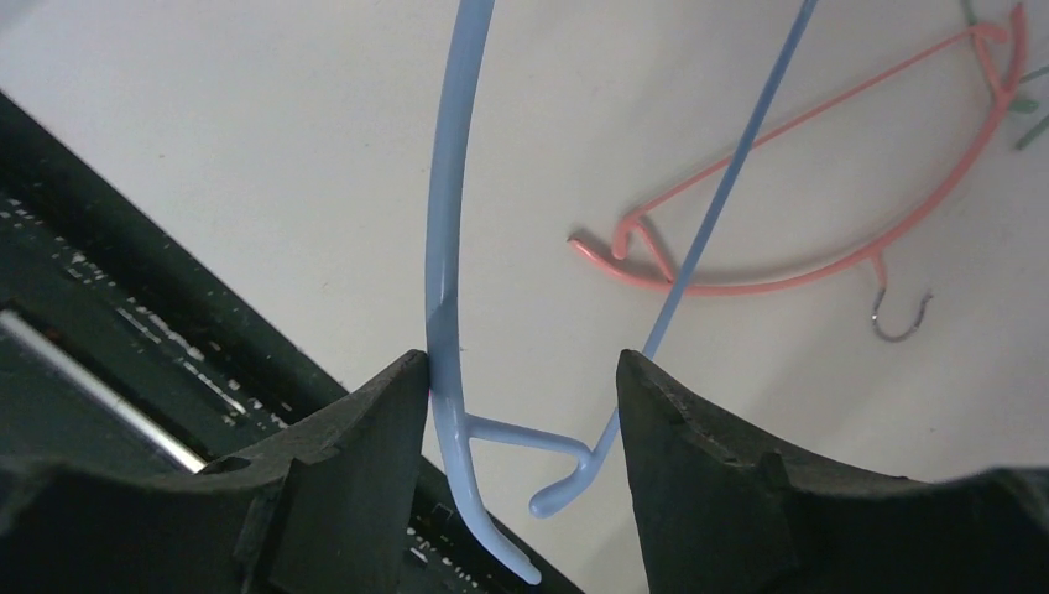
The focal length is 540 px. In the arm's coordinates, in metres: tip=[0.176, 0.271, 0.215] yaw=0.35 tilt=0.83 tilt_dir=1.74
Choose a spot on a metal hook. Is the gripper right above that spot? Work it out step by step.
Metal hook: pixel (886, 337)
Where the gripper would land: (465, 297)
Gap right in the picture ≈ 0.333 m
Gap up in the picture ≈ -0.038 m
Picture right, in the arm's axes = (cos(yaw), sin(yaw)) = (cos(0.35), sin(0.35)) = (0.939, 0.343)
Picture up, in the arm's axes = (-sin(yaw), cos(yaw)) = (-0.343, 0.939)
Move = gap right × picture right + gap up × picture up = 0.333 × (0.939, 0.343) + (-0.038) × (-0.343, 0.939) = (0.326, 0.079) m
Goal = tip + move = (0.176, 0.271) + (0.326, 0.079) = (0.502, 0.350) m
Length of the move = √(0.326² + 0.079²) = 0.335 m
Lined up (within 0.02 m)? 0.335 ≥ 0.02, so no
